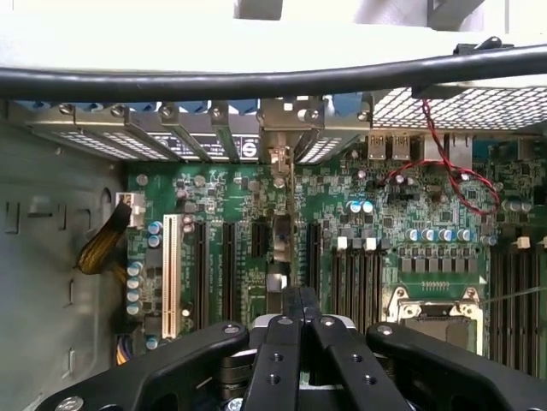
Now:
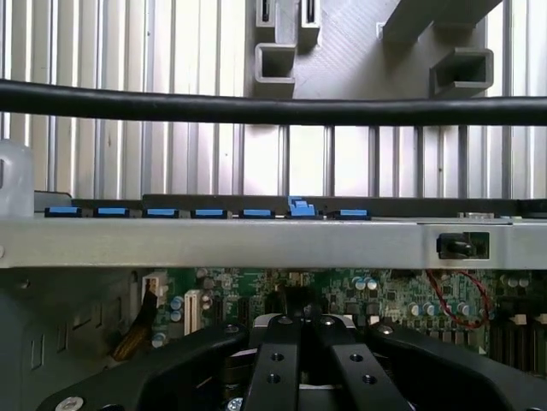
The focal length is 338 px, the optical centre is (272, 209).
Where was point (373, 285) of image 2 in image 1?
[369, 208]
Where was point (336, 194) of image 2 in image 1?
hidden
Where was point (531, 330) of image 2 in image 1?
[533, 253]
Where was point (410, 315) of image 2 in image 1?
[408, 242]
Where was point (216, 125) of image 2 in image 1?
hidden
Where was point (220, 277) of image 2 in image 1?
[203, 201]
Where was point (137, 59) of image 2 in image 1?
out of view
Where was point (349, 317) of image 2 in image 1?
[344, 239]
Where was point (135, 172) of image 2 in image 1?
hidden
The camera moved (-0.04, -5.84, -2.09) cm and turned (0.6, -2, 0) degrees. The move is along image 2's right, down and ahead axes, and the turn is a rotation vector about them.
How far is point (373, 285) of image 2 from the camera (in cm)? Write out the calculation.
Match in image 1: (369, 208)
Lens distortion: small
With the camera's turn undone = (369, 208) rotated by (-0.6, 2, 0) degrees = (382, 212)
Parallax in y = 212 - 285 = -73 px
Pixels from centre = 212 - 209 = 3 px
Depth = (focal length * move down - pixels from centre * move ahead) / parallax = (338 * (-5.84) - 3 * (-2.09)) / (-73) = (-1973.92 - (-6.27)) / (-73) = -1967.65 / (-73) = 27.0 cm
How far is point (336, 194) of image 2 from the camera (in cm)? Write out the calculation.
Match in image 1: hidden, so can't triangulate
Estimated depth ~ 29.0 cm
